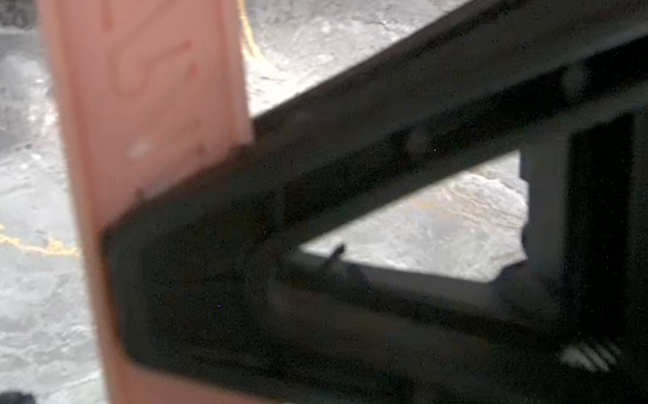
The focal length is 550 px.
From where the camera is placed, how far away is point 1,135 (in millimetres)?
130

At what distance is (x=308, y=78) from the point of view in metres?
0.162

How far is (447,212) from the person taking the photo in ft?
0.721

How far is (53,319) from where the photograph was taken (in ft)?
0.536

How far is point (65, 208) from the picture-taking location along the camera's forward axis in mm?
148

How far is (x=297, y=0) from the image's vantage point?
0.483 ft
